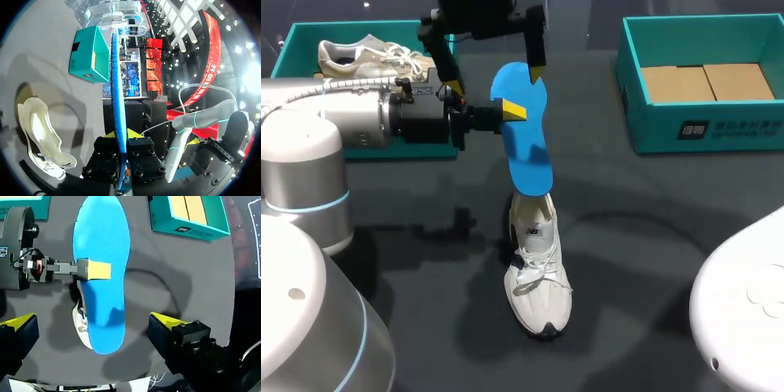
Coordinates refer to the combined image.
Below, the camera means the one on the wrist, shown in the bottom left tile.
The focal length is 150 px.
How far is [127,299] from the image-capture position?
55.1 cm

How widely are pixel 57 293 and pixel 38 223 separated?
0.25 m

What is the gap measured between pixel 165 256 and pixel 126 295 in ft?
0.73

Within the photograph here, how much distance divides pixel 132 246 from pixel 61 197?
318mm

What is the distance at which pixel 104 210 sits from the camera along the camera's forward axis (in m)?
0.21

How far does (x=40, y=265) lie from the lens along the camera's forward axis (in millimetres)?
152

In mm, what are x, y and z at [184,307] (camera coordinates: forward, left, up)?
(653, -235, -66)

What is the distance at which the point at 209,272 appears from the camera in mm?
713

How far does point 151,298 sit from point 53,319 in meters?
0.36

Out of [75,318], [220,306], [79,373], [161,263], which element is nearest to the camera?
[75,318]

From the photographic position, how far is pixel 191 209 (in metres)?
0.65

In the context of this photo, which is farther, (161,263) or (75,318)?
(161,263)

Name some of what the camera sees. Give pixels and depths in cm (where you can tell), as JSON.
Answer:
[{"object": "insole", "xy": [103, 231], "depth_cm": 20.8}, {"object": "shoe", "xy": [83, 321]}]

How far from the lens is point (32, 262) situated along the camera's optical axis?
0.13m

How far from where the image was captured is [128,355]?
0.57 meters

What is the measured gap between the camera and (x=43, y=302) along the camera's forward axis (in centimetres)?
44.4

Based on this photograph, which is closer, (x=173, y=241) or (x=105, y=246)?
(x=105, y=246)

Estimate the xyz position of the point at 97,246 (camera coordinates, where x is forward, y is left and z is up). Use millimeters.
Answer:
(205, 45, 65)
